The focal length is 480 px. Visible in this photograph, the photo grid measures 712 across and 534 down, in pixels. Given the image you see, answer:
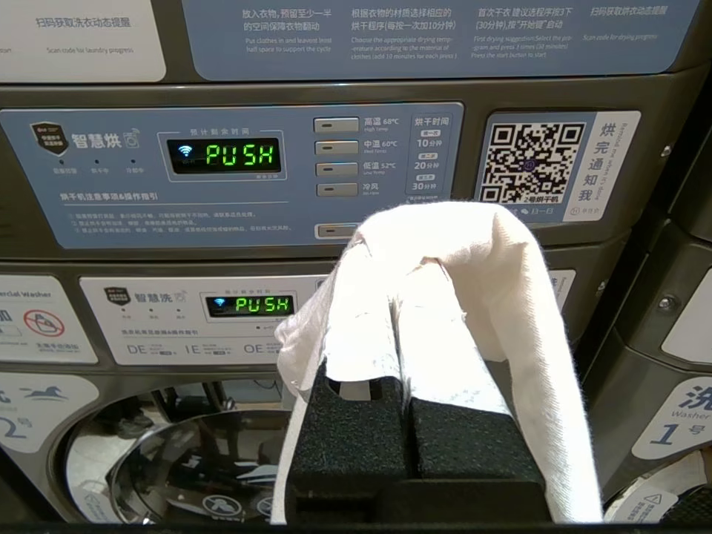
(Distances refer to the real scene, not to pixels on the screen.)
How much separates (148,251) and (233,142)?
11.3cm

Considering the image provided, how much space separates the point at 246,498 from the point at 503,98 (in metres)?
0.588

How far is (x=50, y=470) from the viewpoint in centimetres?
57.5

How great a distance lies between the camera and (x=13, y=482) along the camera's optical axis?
0.680m

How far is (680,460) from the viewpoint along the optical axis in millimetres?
560

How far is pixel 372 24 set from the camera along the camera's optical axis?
0.260 m

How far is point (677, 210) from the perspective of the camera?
404mm

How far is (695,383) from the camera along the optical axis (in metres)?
0.468

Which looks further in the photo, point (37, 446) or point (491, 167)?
point (37, 446)

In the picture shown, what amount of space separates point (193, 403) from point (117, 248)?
8.57 inches

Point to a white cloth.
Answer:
(506, 297)

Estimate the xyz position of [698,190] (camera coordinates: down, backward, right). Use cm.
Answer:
(-5.9, -37.9, 26.5)

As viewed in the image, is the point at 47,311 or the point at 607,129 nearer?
the point at 607,129

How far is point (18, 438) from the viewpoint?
20.79 inches

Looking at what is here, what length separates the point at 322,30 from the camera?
0.852 ft

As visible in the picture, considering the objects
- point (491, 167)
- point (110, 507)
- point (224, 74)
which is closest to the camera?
point (224, 74)

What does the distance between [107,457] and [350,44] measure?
0.532 metres

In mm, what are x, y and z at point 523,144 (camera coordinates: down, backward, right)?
(-81, -321, 110)
